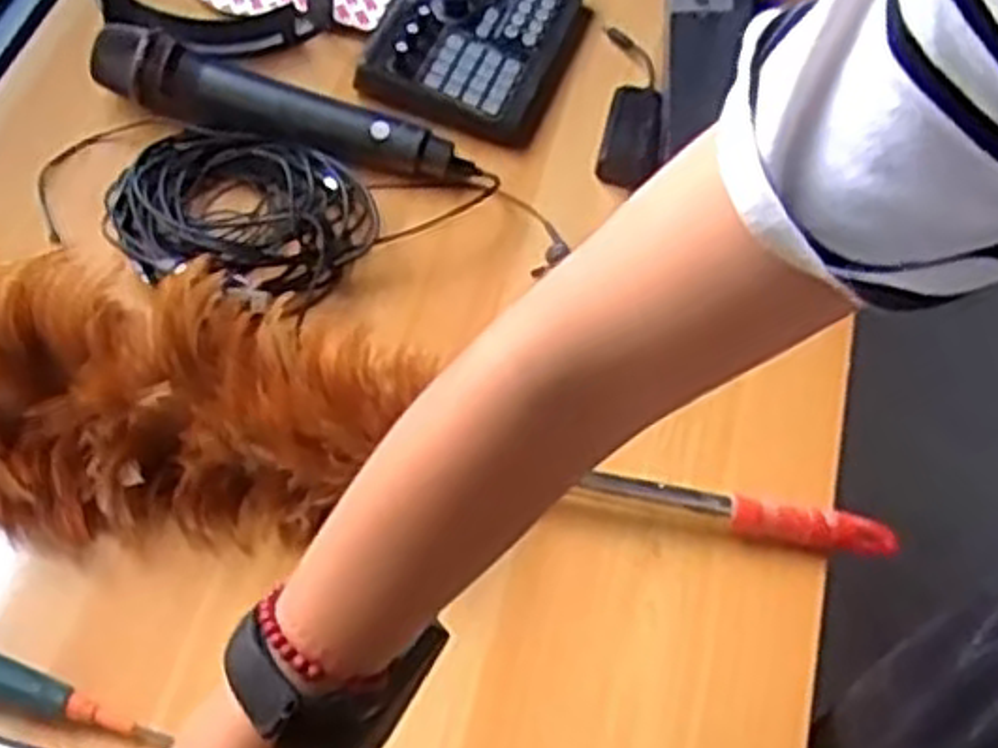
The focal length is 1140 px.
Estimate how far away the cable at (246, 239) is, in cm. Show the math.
Edges: (106, 192), (375, 242)
Physical span ~ 17.3 cm
Span in pixels = sqrt((375 - 106)**2 + (242 - 192)**2) = 274 px
Depth = focal length * physical span / span in pixels = 1140 * 17.3 / 274 = 72.0 cm
